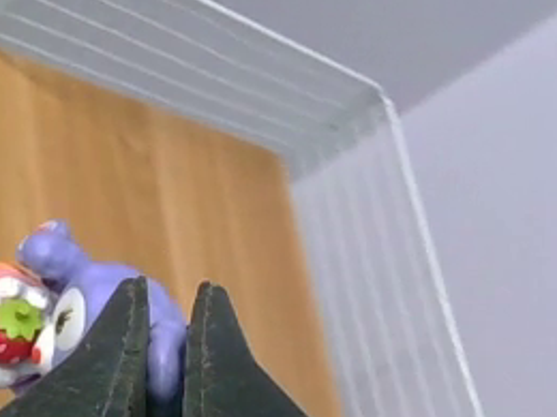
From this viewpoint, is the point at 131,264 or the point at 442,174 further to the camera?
the point at 442,174

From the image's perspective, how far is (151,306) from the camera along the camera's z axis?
0.127 metres

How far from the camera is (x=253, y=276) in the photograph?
0.401 m

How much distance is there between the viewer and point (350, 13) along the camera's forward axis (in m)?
0.722

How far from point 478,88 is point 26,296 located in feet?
1.987

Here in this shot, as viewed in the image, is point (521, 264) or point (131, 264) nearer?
point (131, 264)

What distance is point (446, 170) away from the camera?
708 mm

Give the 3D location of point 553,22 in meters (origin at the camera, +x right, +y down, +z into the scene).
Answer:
(0.222, -0.151, 0.701)

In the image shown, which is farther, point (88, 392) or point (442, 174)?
point (442, 174)

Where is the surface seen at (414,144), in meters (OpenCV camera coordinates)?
(0.118, -0.057, 0.754)

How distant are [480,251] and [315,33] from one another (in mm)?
241

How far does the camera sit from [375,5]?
715 millimetres

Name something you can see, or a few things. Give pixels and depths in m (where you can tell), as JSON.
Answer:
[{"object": "purple bunny toy", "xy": [63, 281], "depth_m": 0.175}, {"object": "white wire shelf", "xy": [80, 150]}]

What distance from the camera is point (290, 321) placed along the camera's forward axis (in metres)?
0.405

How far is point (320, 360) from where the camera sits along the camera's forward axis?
41.0 cm

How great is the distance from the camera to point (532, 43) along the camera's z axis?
70.7cm

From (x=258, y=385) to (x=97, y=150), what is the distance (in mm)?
277

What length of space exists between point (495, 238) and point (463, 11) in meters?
0.202
